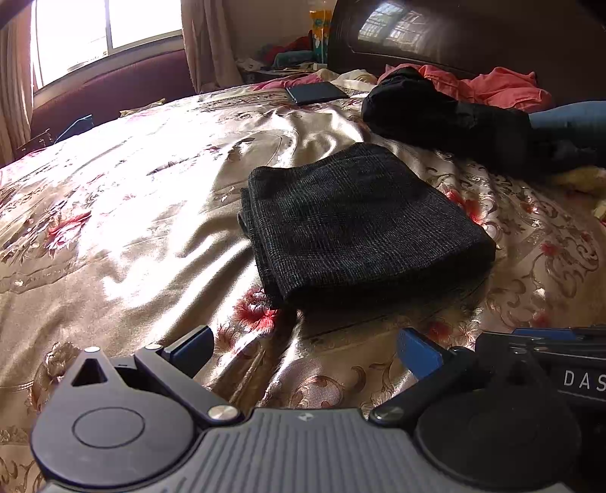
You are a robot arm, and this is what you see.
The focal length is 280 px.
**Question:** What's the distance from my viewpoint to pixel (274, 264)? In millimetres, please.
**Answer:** 198 millimetres

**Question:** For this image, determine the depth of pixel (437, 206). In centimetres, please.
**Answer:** 27 centimetres

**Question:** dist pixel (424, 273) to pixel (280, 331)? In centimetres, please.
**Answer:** 12 centimetres

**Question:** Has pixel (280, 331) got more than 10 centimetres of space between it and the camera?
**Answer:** Yes

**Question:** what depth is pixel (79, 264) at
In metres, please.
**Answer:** 0.25 metres

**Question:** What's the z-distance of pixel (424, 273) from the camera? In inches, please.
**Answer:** 8 inches

